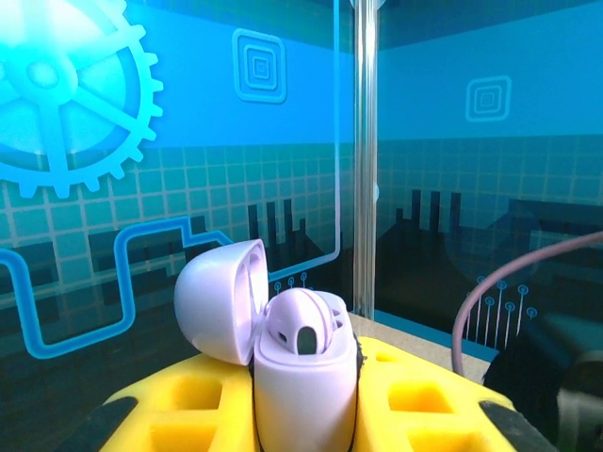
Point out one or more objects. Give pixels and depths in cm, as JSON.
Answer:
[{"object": "purple case", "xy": [306, 381], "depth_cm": 6.3}]

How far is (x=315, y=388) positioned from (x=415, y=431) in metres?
0.017

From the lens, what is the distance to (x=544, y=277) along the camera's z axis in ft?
2.108

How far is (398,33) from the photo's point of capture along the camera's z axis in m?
0.762

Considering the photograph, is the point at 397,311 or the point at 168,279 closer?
the point at 168,279

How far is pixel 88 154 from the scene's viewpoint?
47.2cm

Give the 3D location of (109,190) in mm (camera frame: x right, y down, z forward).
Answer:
(-260, -47, 495)

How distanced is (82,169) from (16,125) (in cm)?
8.1

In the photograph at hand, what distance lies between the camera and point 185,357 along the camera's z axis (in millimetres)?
606

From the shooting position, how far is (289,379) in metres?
0.063

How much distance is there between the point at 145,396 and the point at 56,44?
51.9 centimetres

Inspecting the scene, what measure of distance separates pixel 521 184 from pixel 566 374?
60.0 cm

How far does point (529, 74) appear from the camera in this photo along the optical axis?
60.8cm

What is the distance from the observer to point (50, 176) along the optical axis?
0.445 m

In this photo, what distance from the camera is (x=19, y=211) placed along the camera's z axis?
1.402ft

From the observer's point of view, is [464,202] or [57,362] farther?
[464,202]

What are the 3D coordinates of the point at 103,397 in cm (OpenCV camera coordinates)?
(-28.3, 24.6, 51.9)

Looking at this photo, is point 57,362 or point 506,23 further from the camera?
point 506,23
